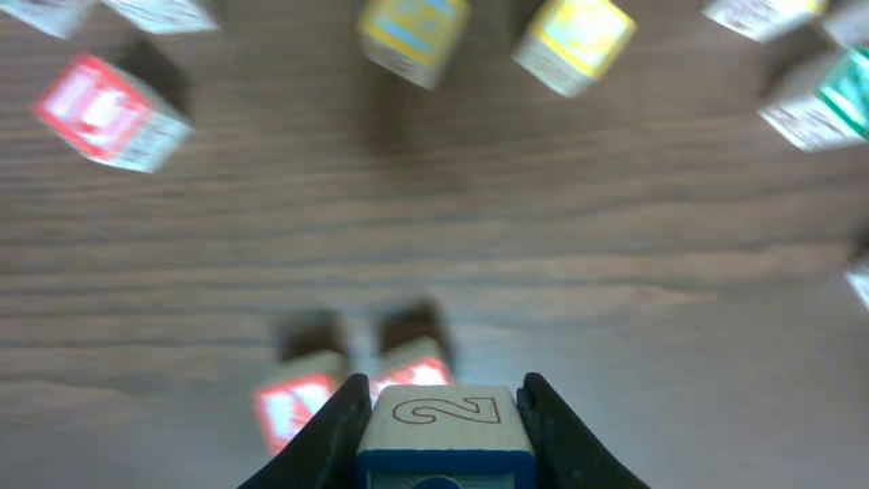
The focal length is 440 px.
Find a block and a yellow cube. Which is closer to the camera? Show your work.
Block: pixel (444, 439), depth ≈ 6.9 cm
Yellow cube: pixel (577, 35), depth ≈ 17.5 cm
Depths: 6.9 < 17.5
Answer: block
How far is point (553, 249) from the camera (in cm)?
21.1
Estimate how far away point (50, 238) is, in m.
0.193
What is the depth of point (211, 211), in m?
0.198
